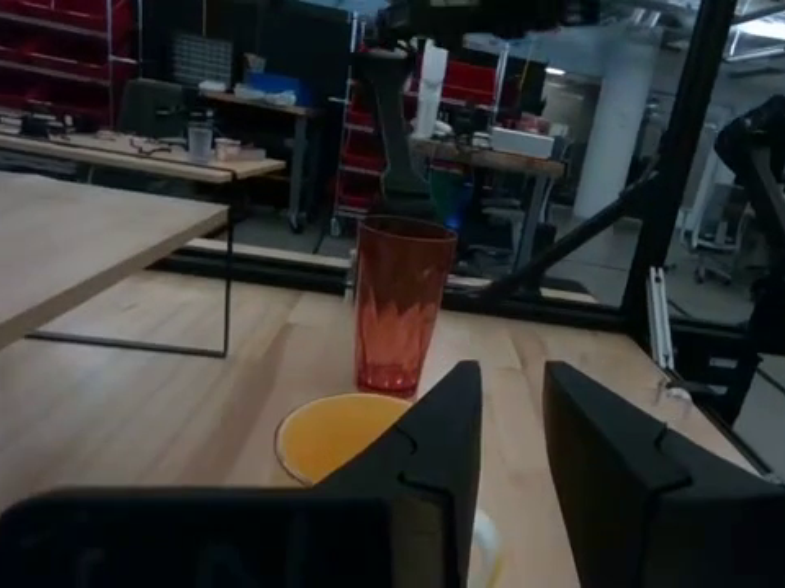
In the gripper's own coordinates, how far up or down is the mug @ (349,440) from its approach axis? down by 11.5 centimeters
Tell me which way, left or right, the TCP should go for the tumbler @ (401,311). left
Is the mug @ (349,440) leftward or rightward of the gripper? left
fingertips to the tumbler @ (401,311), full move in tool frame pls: left by 7.6 centimeters; down by 11.7 centimeters; forward by 35.0 centimeters
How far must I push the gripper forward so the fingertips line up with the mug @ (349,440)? 14.8 centimeters
